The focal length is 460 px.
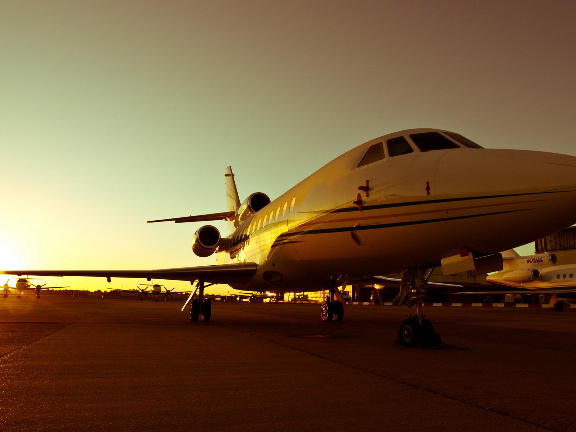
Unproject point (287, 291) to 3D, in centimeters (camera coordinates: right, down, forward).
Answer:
(-2, 191, 1150)

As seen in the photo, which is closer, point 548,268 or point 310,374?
point 310,374

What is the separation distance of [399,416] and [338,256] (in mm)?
4916

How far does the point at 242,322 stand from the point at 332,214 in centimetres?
631

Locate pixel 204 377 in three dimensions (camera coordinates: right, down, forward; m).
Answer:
(-0.69, 1.35, 3.81)

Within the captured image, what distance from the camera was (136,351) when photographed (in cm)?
549

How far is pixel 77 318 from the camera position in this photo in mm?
12402

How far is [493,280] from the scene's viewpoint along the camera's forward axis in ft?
121

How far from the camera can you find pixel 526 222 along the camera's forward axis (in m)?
4.79

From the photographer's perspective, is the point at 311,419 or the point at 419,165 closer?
the point at 311,419

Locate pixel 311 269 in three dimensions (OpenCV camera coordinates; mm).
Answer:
(462, 1025, 8747)

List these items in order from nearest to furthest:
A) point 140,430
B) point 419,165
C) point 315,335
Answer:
point 140,430, point 419,165, point 315,335

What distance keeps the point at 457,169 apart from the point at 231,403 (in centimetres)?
380

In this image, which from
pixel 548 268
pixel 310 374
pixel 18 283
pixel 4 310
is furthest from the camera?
pixel 18 283

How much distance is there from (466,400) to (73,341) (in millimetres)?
5374

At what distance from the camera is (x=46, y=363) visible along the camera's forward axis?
438cm

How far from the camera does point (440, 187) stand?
5.35 m

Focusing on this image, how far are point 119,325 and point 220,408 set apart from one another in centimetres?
807

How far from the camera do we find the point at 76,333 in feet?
25.0

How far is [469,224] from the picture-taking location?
516cm

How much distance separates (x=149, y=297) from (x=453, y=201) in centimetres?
7581

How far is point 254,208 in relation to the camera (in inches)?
609

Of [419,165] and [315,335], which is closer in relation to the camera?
[419,165]
